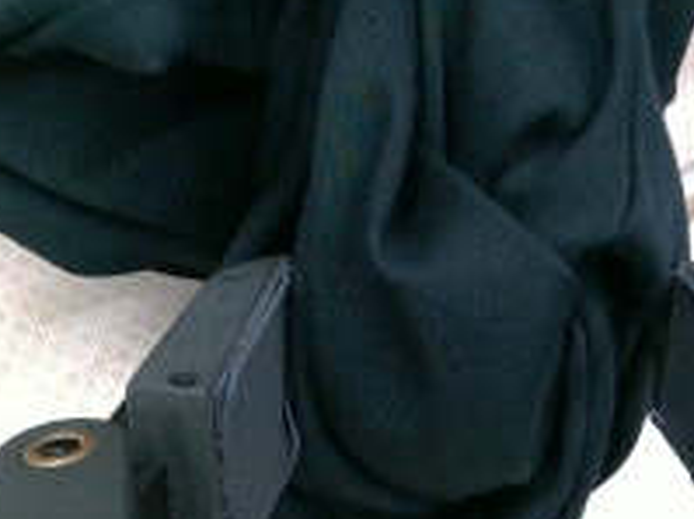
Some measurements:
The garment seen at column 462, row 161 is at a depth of 0.091 m.
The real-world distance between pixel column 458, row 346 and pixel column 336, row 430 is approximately 0.017 m.
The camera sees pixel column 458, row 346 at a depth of 0.082 m.
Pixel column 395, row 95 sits 0.087 m from the camera.
